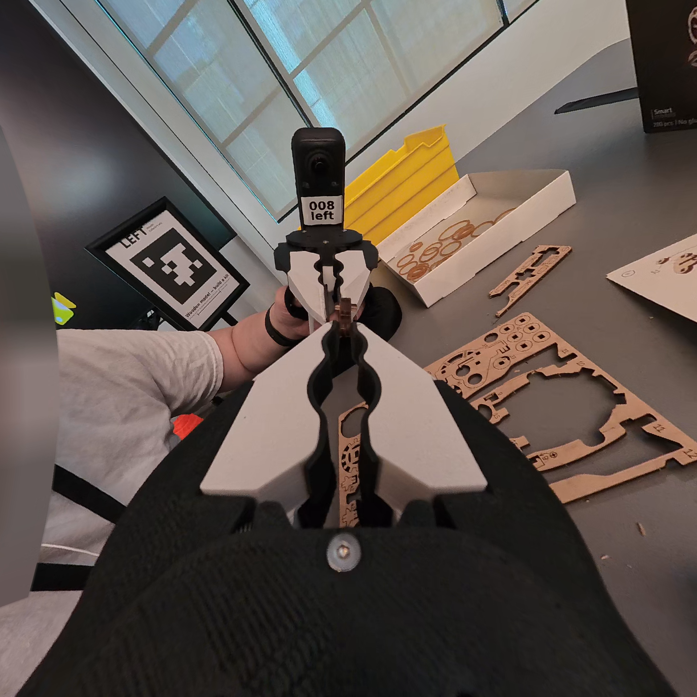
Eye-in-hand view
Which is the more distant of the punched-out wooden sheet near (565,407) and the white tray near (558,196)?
The white tray
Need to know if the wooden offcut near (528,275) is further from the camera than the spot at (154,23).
No
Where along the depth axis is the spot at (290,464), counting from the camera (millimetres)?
Roughly 68 mm
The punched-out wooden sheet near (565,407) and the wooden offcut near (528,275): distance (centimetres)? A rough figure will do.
Roughly 14 cm
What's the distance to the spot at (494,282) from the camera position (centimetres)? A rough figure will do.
Roughly 27 cm
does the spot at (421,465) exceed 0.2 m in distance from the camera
No
